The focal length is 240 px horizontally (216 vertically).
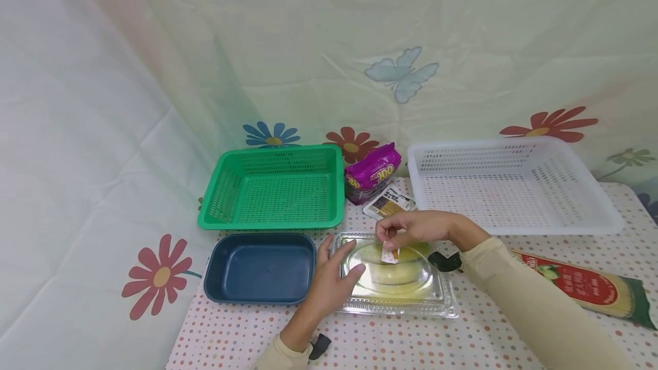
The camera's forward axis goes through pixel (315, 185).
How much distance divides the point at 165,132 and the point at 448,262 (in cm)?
59.9

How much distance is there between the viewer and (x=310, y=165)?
731 mm

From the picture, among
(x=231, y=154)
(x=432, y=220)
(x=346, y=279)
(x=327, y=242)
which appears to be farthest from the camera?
(x=231, y=154)

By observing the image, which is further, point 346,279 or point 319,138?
point 319,138

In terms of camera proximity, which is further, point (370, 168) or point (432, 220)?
point (370, 168)

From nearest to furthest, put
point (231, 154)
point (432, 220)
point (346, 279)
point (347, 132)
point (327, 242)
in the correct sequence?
point (432, 220), point (346, 279), point (327, 242), point (347, 132), point (231, 154)

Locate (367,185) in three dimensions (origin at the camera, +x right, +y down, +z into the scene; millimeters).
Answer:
(120, 0, 562)

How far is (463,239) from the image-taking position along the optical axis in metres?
0.387

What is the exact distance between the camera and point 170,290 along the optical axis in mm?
528

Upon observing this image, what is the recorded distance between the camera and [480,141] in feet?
1.960

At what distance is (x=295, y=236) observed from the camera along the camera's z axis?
2.124 ft

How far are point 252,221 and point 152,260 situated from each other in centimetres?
25.4

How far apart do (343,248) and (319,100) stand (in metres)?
0.345

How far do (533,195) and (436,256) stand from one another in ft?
1.206

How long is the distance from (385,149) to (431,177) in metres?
0.195

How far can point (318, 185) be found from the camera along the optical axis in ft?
2.347

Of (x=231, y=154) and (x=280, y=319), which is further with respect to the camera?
(x=231, y=154)

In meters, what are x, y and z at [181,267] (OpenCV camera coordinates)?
(-0.307, 0.206, 0.555)

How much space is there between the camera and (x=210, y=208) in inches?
24.78

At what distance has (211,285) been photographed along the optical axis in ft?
1.802

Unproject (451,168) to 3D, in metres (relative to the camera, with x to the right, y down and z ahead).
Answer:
(0.359, -0.052, 0.649)

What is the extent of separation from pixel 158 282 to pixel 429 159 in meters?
0.699

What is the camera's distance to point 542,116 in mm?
516
